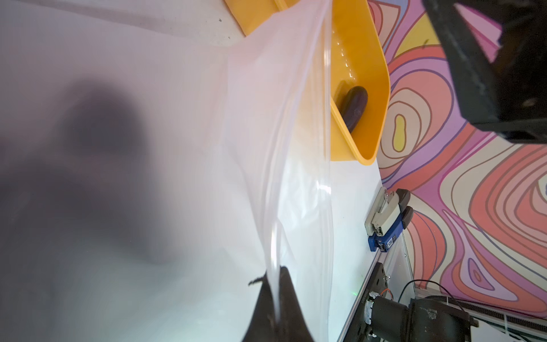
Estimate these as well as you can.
**Question:** By what amount is the point at <425, 60> deeper than the point at <90, 117>? Measure in meters.
**Answer:** roughly 0.299 m

**Question:** Which of the two, the point at <266, 316> or the point at <416, 138>, is further from the camera?
**Answer:** the point at <416, 138>

**Question:** Between the point at <464, 192> and the point at <351, 60>, which is further from where the shot was taken?
**Answer:** the point at <464, 192>

**Question:** What's the z-distance of the point at <406, 32> from the camera? Measure in meters.
**Answer:** roughly 0.431 m

**Question:** How far is the point at <406, 32> from the point at <351, 60>? Measure in meters.
**Answer:** roughly 0.169 m

**Question:** Q: distance between the point at <464, 192> and the point at <90, 117>? Measure in meters.
**Answer:** roughly 0.670 m

